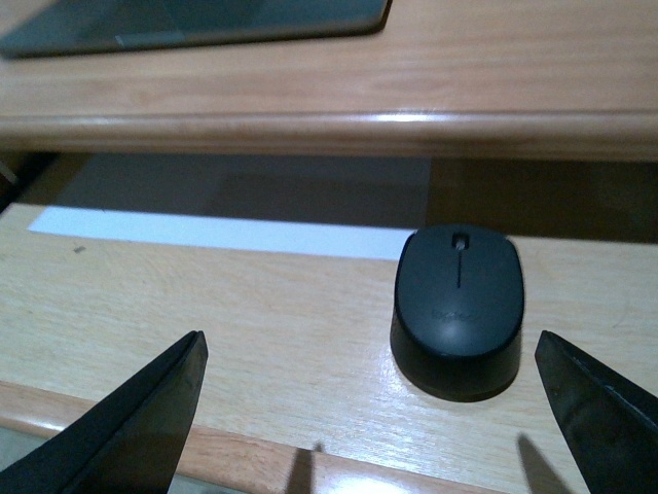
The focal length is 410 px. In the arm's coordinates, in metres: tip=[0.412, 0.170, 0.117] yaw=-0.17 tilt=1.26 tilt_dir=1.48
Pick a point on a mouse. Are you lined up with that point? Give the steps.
Mouse: at (460, 295)
Going straight down, the gripper lands at: (399, 452)
Gap right in the image ≈ 0.035 m
Gap up in the image ≈ 0.056 m
Image right, in the arm's axes = (cos(yaw), sin(yaw)) = (cos(-0.17), sin(-0.17)) = (0.986, -0.169)
Image up, in the arm's axes = (-sin(yaw), cos(yaw)) = (0.169, 0.986)
Move = gap right · image right + gap up · image up = 0.035 · (0.986, -0.169) + 0.056 · (0.169, 0.986) = (0.044, 0.049) m
New position = tip + move = (0.412, 0.170) + (0.044, 0.049) = (0.456, 0.219) m
Length of the move = √(0.044² + 0.049²) = 0.066 m
Lined up (within 0.02 m)? 0.066 ≥ 0.02, so no
